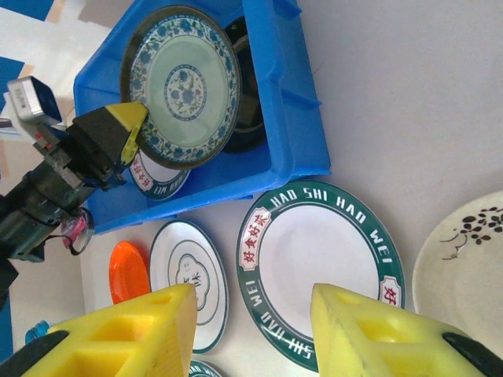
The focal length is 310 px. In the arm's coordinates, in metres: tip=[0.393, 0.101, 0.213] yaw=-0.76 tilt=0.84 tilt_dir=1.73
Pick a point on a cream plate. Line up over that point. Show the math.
Cream plate: at (458, 269)
Going straight down, the gripper lands at: (420, 231)
Offset right in the image ≈ 0.025 m
Offset up in the image ≈ -0.025 m
Image right, in the arm's axes = (cos(yaw), sin(yaw)) = (cos(-0.76), sin(-0.76)) = (0.725, -0.689)
Image up, in the arm's axes = (-sin(yaw), cos(yaw)) = (0.689, 0.725)
Move = offset right × image right + offset up × image up = 0.025 × (0.725, -0.689) + (-0.025) × (0.689, 0.725) = (0.001, -0.035) m
New position = tip + move = (0.393, 0.101) + (0.001, -0.035) = (0.394, 0.066) m
Length of the move = √(0.001² + (-0.035)²) = 0.035 m
Lined up before the move (within 0.02 m)? 0.035 ≥ 0.02, so no
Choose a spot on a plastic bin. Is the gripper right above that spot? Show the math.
Plastic bin: at (294, 152)
Going straight down, the gripper lands at: (420, 231)
Offset right in the image ≈ -0.069 m
Offset up in the image ≈ 0.061 m
Image right, in the arm's axes = (cos(yaw), sin(yaw)) = (cos(-0.76), sin(-0.76)) = (0.725, -0.689)
Image up, in the arm's axes = (-sin(yaw), cos(yaw)) = (0.689, 0.725)
Move = offset right × image right + offset up × image up = -0.069 × (0.725, -0.689) + 0.061 × (0.689, 0.725) = (-0.008, 0.092) m
New position = tip + move = (0.393, 0.101) + (-0.008, 0.092) = (0.385, 0.193) m
Length of the move = √((-0.008)² + 0.092²) = 0.092 m
Lined up (within 0.02 m)? 0.092 ≥ 0.02, so no
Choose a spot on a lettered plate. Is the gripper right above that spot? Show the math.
Lettered plate: at (308, 233)
Going straight down, the gripper lands at: (420, 231)
Offset right in the image ≈ -0.100 m
Offset up in the image ≈ -0.011 m
Image right, in the arm's axes = (cos(yaw), sin(yaw)) = (cos(-0.76), sin(-0.76)) = (0.725, -0.689)
Image up, in the arm's axes = (-sin(yaw), cos(yaw)) = (0.689, 0.725)
Move = offset right × image right + offset up × image up = -0.100 × (0.725, -0.689) + (-0.011) × (0.689, 0.725) = (-0.080, 0.061) m
New position = tip + move = (0.393, 0.101) + (-0.080, 0.061) = (0.313, 0.162) m
Length of the move = √((-0.080)² + 0.061²) = 0.101 m
Lined up (within 0.02 m)? 0.101 ≥ 0.02, so no
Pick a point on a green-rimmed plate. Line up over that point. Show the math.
Green-rimmed plate: at (181, 66)
Going straight down, the gripper lands at: (420, 231)
Offset right in the image ≈ -0.187 m
Offset up in the image ≈ 0.152 m
Image right, in the arm's axes = (cos(yaw), sin(yaw)) = (cos(-0.76), sin(-0.76)) = (0.725, -0.689)
Image up, in the arm's axes = (-sin(yaw), cos(yaw)) = (0.689, 0.725)
Move = offset right × image right + offset up × image up = -0.187 × (0.725, -0.689) + 0.152 × (0.689, 0.725) = (-0.031, 0.239) m
New position = tip + move = (0.393, 0.101) + (-0.031, 0.239) = (0.362, 0.340) m
Length of the move = √((-0.031)² + 0.239²) = 0.241 m
Lined up before the move (within 0.02 m)? 0.241 ≥ 0.02, so no
